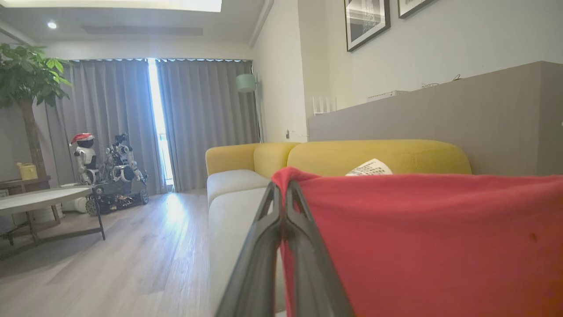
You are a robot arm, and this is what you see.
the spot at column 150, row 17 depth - 9 ft
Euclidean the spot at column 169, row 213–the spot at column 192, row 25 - 9 ft
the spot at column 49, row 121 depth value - 9 ft
